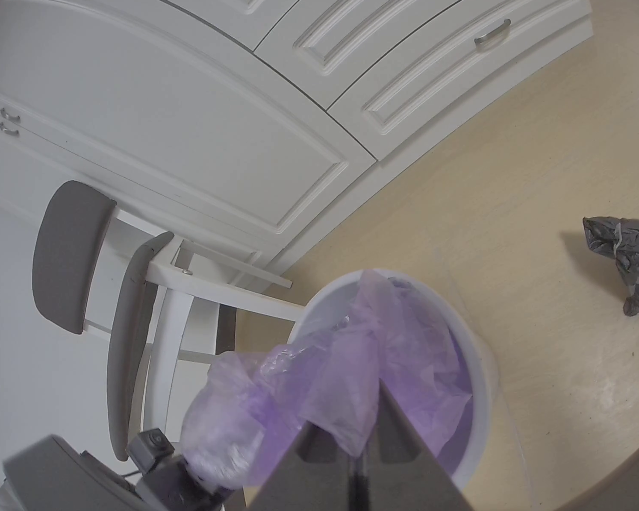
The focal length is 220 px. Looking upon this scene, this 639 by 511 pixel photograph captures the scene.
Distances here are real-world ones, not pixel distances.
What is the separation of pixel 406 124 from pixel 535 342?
0.492 meters

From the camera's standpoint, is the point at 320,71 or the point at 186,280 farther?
the point at 320,71

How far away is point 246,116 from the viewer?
0.402m

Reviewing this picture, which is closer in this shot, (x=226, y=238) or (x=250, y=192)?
(x=250, y=192)

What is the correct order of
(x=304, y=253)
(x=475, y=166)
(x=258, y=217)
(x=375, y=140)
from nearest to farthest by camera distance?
(x=475, y=166) → (x=375, y=140) → (x=258, y=217) → (x=304, y=253)

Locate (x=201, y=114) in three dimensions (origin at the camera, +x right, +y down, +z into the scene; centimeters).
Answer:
(-24.7, -28.3, 38.3)

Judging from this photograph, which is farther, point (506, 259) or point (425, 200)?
point (425, 200)

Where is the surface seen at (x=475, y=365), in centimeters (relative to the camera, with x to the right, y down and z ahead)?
(9.1, 6.6, 10.3)

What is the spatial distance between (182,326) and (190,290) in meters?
0.055

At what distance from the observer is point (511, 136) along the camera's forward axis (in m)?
0.326

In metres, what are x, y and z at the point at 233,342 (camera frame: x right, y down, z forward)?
(-0.435, 0.424, 1.029)

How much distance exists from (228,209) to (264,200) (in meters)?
0.104

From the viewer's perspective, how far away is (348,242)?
24.54 inches

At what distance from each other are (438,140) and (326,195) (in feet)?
1.077

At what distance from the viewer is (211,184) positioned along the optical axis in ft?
1.690

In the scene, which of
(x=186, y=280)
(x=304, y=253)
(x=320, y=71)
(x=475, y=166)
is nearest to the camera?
(x=186, y=280)

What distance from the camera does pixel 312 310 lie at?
24.9 centimetres

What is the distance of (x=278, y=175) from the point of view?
521 mm

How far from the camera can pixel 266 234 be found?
26.33 inches

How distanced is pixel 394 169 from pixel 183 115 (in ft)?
1.675

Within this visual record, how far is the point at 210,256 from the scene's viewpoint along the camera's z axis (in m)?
0.618

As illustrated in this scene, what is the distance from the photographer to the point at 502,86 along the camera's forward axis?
33.8 centimetres

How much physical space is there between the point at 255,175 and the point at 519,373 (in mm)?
642
